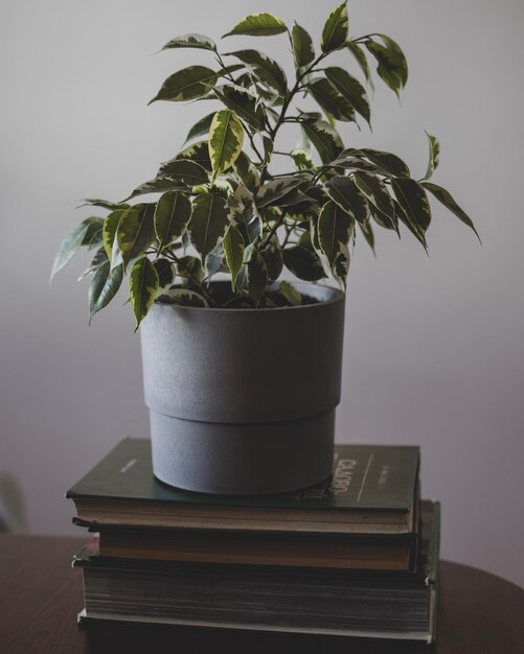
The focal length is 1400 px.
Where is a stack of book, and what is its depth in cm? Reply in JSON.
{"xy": [265, 549], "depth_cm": 99.9}
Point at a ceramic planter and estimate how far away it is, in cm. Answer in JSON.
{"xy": [243, 393], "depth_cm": 99.8}
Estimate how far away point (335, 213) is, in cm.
97.2
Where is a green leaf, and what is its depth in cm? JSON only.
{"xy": [335, 237], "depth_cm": 97.0}
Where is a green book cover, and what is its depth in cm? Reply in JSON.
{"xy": [339, 491], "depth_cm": 101.9}
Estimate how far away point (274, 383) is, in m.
1.002
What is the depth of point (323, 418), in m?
1.045
